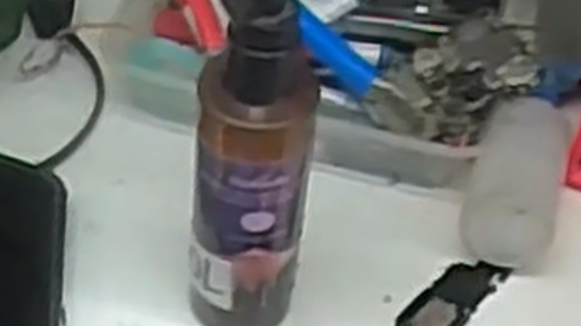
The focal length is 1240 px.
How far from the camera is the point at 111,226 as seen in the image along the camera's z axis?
1.593 feet

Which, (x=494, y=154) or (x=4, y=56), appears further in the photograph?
(x=4, y=56)

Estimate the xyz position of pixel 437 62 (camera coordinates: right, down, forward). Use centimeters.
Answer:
(6.0, -4.1, 51.6)

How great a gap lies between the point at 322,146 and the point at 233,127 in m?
0.126

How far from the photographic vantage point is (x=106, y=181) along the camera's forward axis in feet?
1.649

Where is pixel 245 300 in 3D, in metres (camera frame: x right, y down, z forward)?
(-0.016, 0.049, 0.436)

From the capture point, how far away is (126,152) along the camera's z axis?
51.5cm

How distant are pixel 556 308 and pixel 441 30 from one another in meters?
0.129

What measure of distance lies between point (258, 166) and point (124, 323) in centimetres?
9.7

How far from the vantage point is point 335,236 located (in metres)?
0.496

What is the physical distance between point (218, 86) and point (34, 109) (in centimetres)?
16.5

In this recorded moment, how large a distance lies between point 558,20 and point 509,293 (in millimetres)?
146

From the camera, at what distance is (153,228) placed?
0.487 m

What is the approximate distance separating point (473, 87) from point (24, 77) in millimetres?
193

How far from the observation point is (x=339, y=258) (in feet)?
1.596

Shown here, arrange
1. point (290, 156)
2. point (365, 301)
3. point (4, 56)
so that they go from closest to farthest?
point (290, 156) → point (365, 301) → point (4, 56)

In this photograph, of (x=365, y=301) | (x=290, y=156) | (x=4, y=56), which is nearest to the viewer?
(x=290, y=156)

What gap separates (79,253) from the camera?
475 millimetres

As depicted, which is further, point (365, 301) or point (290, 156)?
point (365, 301)

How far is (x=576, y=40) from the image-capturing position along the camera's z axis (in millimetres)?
561

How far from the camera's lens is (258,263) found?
427 mm

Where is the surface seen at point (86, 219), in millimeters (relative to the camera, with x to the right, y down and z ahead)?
(-81, 22, 487)
